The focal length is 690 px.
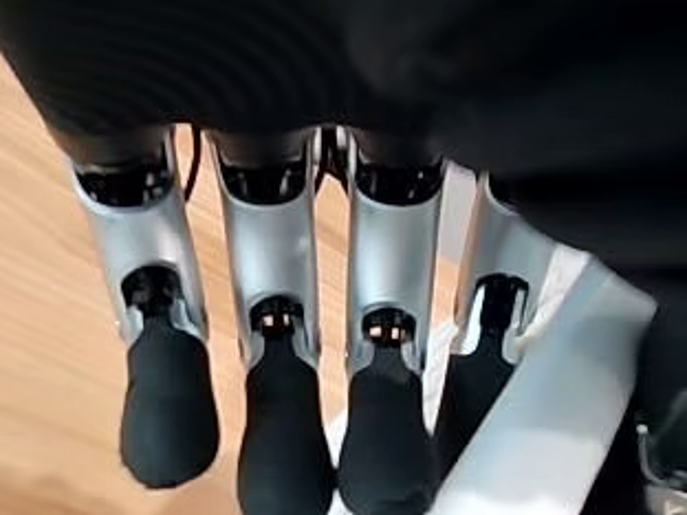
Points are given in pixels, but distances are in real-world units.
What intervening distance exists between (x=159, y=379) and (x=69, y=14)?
0.203 feet

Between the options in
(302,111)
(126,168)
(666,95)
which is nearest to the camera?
(666,95)

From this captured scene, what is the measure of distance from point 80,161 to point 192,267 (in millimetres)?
28

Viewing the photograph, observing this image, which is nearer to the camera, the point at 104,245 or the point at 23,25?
the point at 23,25

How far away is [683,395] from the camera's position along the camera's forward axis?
95 millimetres

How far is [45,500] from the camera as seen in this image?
27.0 centimetres

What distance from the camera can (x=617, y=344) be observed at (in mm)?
107

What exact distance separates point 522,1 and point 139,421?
8.8 cm

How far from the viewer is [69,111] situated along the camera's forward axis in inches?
3.59

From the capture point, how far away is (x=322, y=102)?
82 millimetres

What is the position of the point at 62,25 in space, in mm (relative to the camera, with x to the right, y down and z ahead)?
(-29, -23, 77)

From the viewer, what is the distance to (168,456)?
11.1 centimetres

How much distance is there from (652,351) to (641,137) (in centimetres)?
4.9

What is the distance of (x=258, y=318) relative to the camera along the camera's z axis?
14.3cm

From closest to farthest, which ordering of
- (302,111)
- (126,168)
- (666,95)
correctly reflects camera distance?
(666,95)
(302,111)
(126,168)

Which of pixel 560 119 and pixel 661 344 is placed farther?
pixel 661 344

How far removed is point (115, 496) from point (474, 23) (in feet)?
0.914

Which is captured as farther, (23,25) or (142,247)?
(142,247)

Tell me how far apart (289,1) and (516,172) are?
1.06 inches

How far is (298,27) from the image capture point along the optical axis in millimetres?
72

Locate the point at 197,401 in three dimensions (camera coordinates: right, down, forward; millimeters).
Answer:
(-25, 25, 117)

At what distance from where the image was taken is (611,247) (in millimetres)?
75

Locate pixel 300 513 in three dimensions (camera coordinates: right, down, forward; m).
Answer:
(-0.007, 0.042, 0.108)
